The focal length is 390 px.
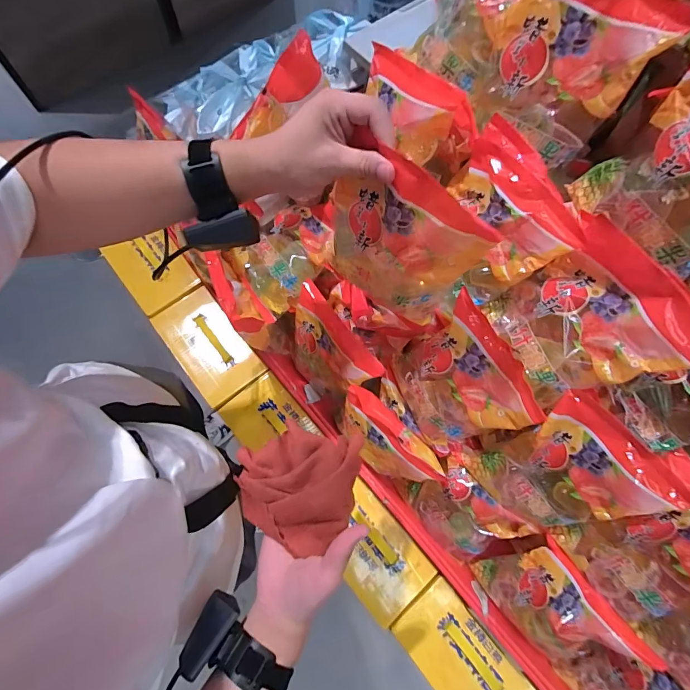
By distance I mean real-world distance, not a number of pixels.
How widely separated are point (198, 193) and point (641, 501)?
0.564 m

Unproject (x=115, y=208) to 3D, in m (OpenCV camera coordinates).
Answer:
(-0.219, -0.130, 0.366)

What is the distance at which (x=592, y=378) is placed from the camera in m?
0.436

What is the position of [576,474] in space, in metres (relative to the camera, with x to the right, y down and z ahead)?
(0.272, 0.153, 0.469)

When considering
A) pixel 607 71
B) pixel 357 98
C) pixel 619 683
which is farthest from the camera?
pixel 619 683

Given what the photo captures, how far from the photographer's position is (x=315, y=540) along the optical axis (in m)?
0.401

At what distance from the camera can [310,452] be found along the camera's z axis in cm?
41.9

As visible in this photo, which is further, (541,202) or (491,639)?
(491,639)

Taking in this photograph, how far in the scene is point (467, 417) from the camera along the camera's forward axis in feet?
1.622

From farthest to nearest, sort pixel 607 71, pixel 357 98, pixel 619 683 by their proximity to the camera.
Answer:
pixel 619 683 > pixel 607 71 > pixel 357 98

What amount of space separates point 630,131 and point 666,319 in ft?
0.780

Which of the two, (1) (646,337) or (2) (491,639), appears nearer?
(1) (646,337)

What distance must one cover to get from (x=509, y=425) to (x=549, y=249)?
0.203 metres

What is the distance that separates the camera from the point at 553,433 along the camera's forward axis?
1.526 ft

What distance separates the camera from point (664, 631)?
0.493 meters

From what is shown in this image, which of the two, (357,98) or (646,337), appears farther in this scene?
(646,337)

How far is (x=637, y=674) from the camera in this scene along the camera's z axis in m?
0.507

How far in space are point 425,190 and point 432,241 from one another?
0.045 m

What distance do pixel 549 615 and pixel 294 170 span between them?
0.616m

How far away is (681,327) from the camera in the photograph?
377mm

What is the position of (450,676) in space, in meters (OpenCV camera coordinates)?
(0.151, 0.478, 0.567)

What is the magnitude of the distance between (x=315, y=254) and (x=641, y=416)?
46.6cm

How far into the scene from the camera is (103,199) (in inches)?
13.98
